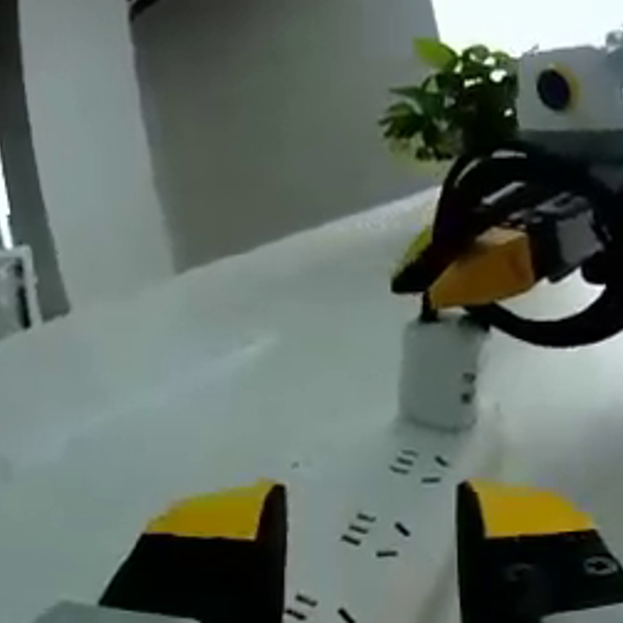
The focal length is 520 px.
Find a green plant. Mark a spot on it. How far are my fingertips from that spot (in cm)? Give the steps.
Where the fingertips would meet: pixel (346, 443), depth ≈ 12.4 cm
Green plant: pixel (451, 114), depth ≈ 94.0 cm
Forward = object depth − fingertip depth = 94.0 − 12.4 = 81.6 cm
Right of the fingertips ≈ 17.8 cm
Down from the fingertips ≈ -28.6 cm
Distance = √(forward² + right² + down²) = √(81.6² + 17.8² + (-28.6)²) = 88.3 cm
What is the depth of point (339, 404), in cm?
34.7
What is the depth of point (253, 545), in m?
0.080
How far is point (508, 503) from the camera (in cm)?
9.3
